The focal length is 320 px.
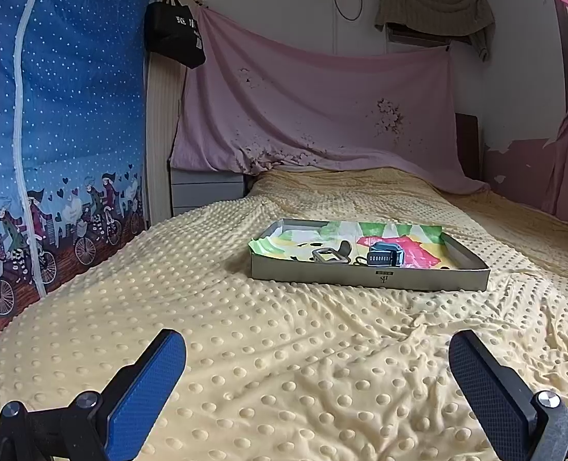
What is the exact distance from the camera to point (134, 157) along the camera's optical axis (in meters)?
1.187

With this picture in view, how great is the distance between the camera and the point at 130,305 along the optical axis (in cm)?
32.4

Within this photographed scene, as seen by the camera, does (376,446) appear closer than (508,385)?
No

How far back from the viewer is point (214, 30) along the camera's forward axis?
5.777 ft

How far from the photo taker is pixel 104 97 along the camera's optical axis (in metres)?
0.944

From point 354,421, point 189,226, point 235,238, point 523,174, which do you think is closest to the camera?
point 354,421

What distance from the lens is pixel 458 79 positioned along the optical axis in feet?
5.718

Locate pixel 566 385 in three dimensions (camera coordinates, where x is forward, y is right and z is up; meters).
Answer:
(0.183, 0.266, -0.148)

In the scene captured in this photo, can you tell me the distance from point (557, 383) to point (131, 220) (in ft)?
4.355

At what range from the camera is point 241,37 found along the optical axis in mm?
1792

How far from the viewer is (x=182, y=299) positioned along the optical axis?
13.72 inches

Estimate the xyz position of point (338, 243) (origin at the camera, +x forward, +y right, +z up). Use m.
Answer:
(0.601, 0.104, -0.026)

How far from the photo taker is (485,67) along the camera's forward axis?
163.0cm

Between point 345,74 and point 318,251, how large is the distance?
1.748 metres

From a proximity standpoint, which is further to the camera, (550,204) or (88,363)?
(550,204)

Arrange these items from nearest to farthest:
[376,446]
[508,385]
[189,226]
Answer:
1. [508,385]
2. [376,446]
3. [189,226]

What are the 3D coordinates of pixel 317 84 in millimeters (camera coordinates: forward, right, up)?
(1840, 190, 920)

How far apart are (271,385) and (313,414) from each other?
4.5cm

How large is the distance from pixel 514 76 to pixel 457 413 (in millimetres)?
1954

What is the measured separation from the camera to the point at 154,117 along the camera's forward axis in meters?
1.448

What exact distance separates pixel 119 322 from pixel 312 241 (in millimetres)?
404

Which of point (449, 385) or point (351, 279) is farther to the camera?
point (351, 279)

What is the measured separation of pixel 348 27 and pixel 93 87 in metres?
1.645
